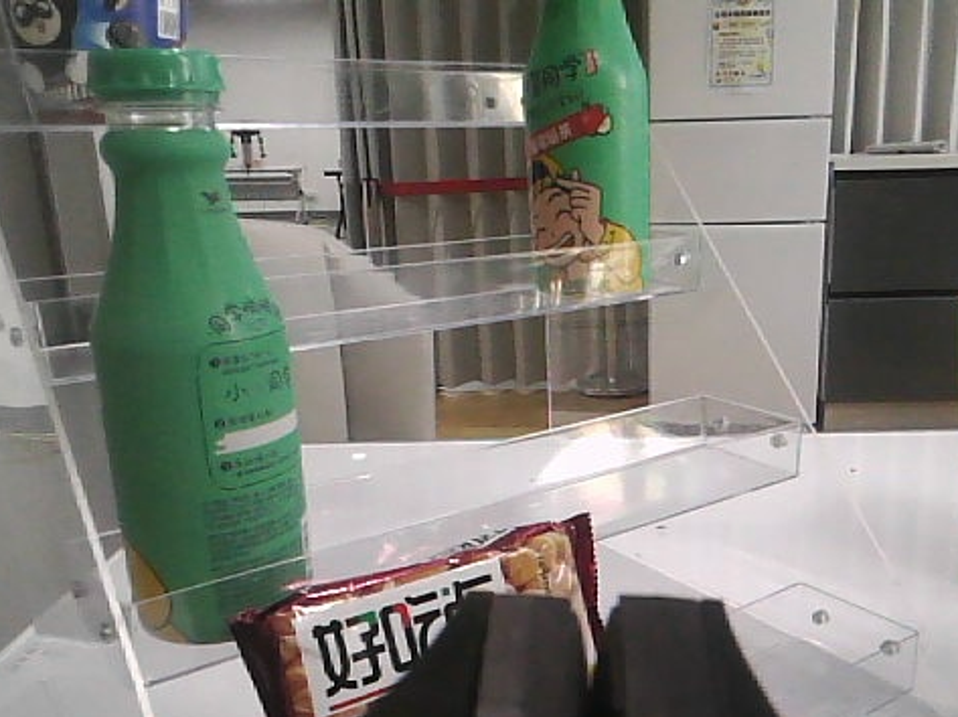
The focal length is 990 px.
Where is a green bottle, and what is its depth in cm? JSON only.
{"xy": [191, 363], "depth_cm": 33.5}
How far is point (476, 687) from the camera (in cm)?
9.3
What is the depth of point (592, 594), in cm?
40.3
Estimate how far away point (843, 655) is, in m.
0.547
